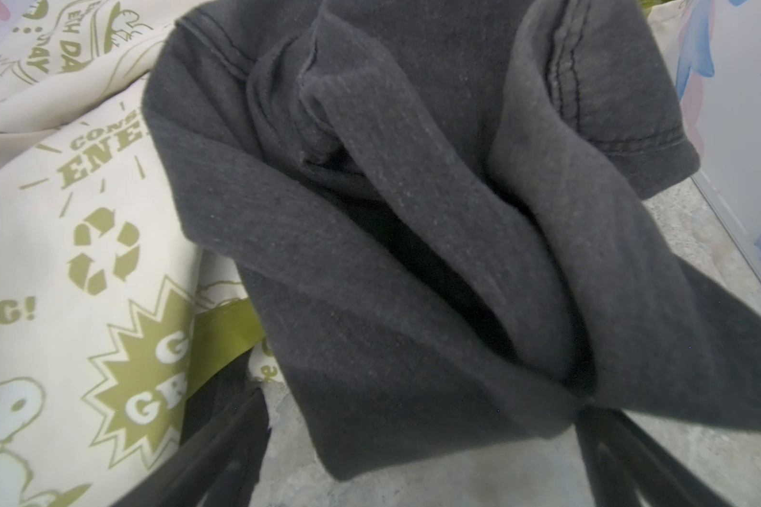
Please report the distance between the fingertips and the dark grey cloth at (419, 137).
7.2 cm
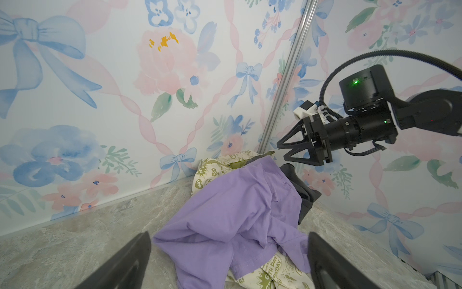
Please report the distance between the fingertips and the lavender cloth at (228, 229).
29.4 cm
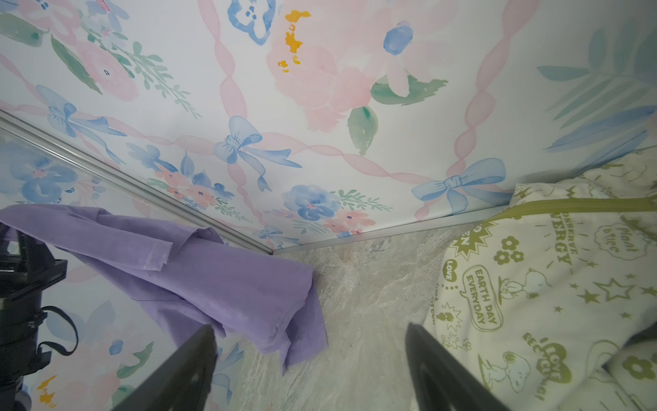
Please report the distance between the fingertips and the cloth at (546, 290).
32.0 cm
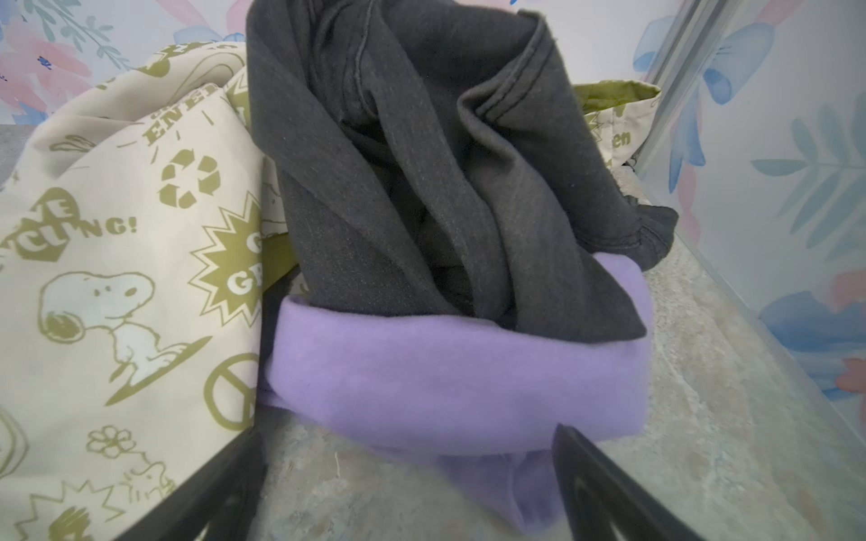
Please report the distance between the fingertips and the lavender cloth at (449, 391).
3.7 cm
